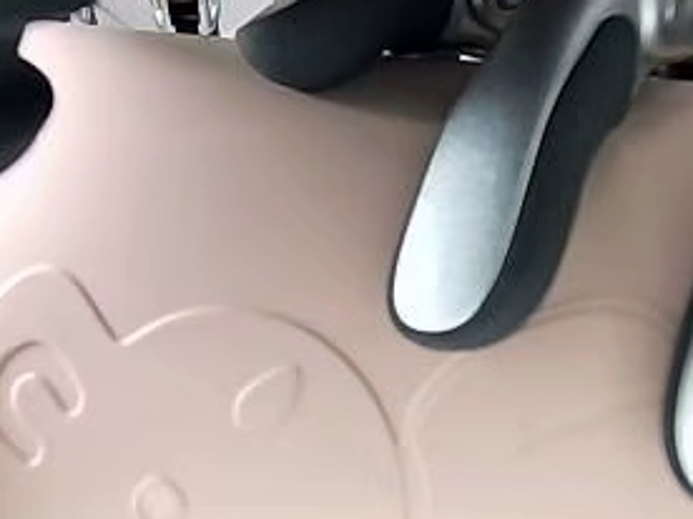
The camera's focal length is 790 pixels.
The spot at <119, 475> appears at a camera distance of 0.103 meters.
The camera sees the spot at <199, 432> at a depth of 0.105 meters.
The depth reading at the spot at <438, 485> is 0.111 meters.
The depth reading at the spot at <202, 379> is 0.105 meters.
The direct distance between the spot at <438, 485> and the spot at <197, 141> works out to 0.056 meters.
